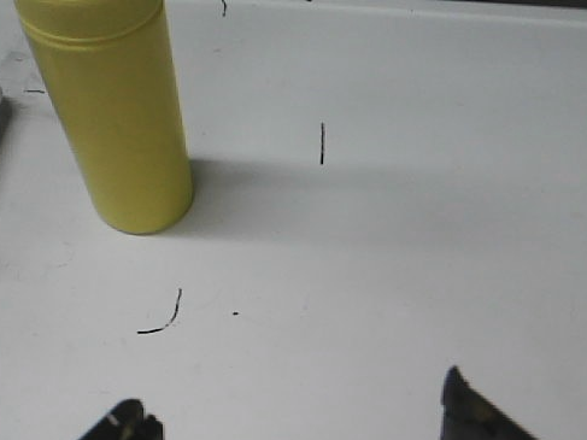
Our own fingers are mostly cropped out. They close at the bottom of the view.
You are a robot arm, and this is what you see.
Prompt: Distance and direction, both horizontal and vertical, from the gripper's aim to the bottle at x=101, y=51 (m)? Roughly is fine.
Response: left by 0.08 / up by 0.07

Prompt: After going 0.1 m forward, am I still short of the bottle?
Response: yep

